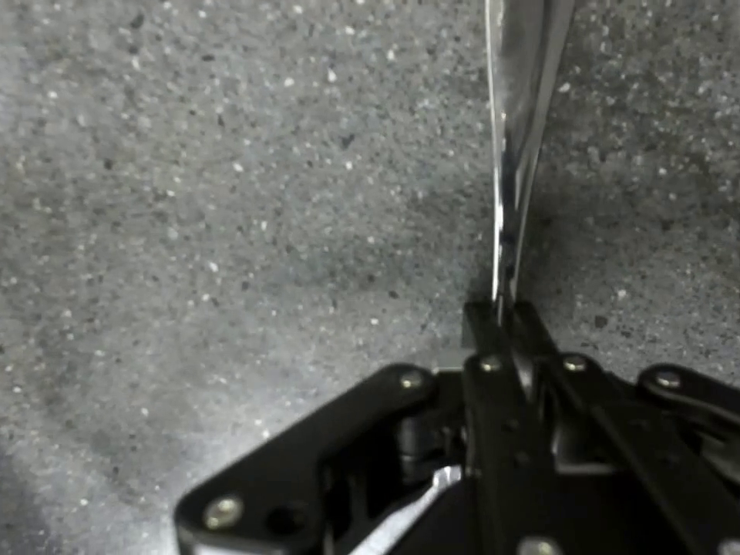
What's the distance to the fork at x=516, y=85 from the camera position? No need to be exact. roughly 15 centimeters
Is the spot at x=502, y=177 in excess of 8.2 centimeters from the lens? yep
From where this photo was taken, how far away is the spot at x=597, y=350? No need to be exact. roughly 18 centimeters
What depth does the camera see the spot at x=54, y=366 at? No need to be exact. roughly 20 centimeters
From where the camera is, is the spot at x=326, y=111 the more distant one compared to the spot at x=118, y=454? nope
what depth is the spot at x=676, y=425 at
No need to be exact. roughly 11 centimeters
